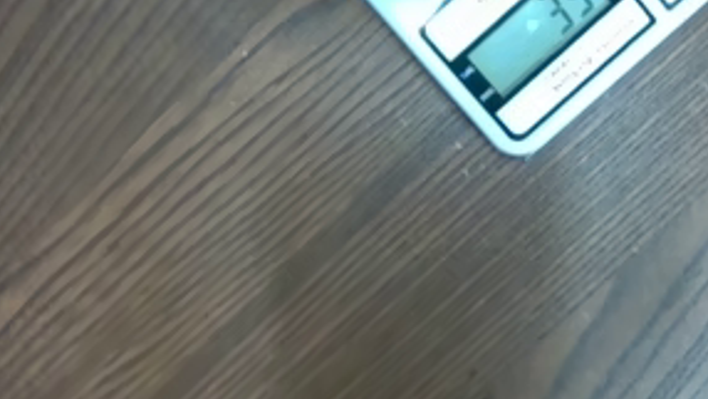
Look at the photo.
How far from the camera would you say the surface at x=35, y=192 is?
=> 340 mm
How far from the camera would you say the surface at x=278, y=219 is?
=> 324 mm
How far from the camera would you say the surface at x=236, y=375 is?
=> 333 mm
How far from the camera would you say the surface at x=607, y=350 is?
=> 305 mm
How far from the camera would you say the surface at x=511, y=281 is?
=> 310 mm
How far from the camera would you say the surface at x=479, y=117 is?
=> 291 mm
